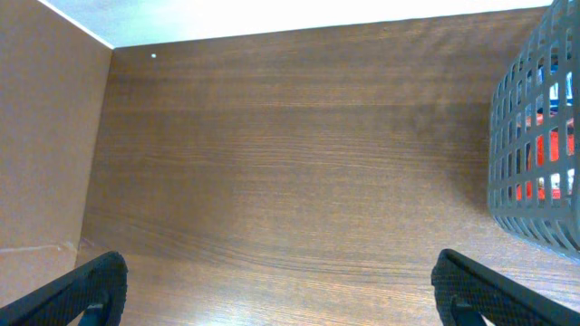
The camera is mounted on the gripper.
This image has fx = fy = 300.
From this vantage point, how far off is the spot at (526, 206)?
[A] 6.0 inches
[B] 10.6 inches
B
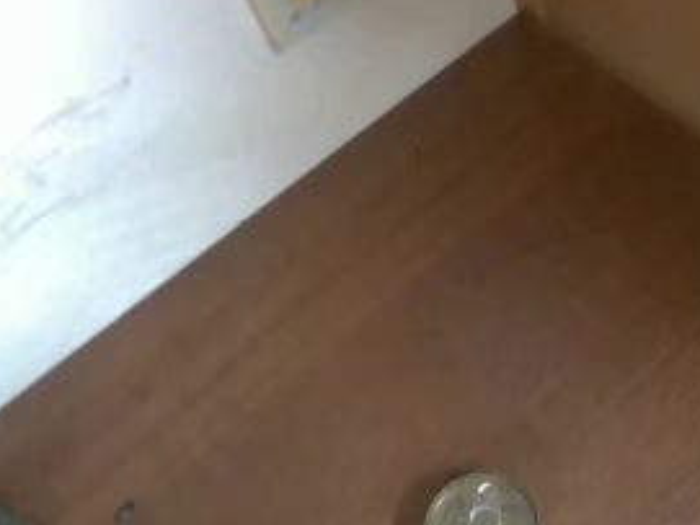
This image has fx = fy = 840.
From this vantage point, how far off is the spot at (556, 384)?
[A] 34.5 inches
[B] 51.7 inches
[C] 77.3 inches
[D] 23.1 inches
D
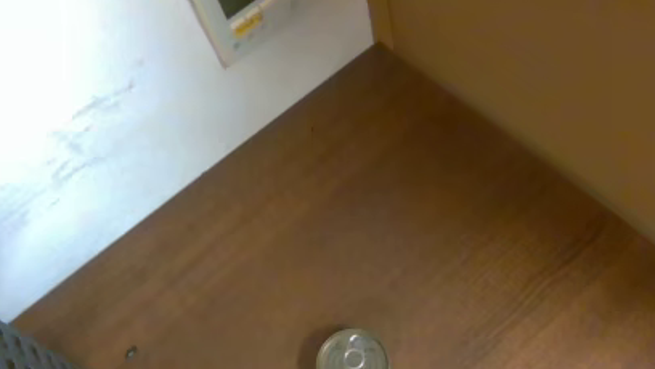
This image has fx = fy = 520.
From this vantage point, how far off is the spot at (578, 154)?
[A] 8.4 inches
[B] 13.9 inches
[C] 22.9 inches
C
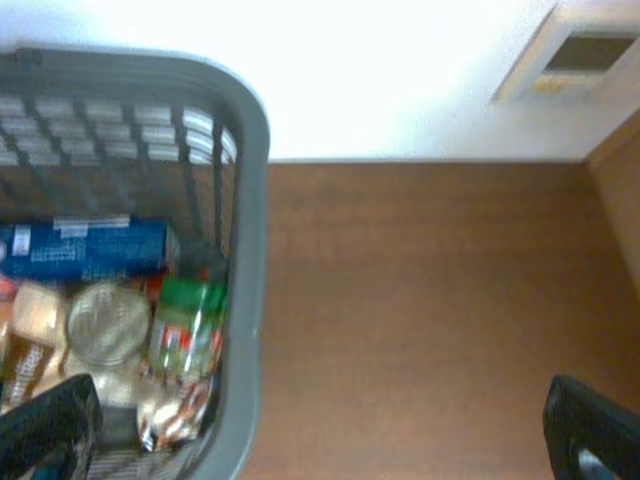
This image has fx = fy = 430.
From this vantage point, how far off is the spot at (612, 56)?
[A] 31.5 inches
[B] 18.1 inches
B
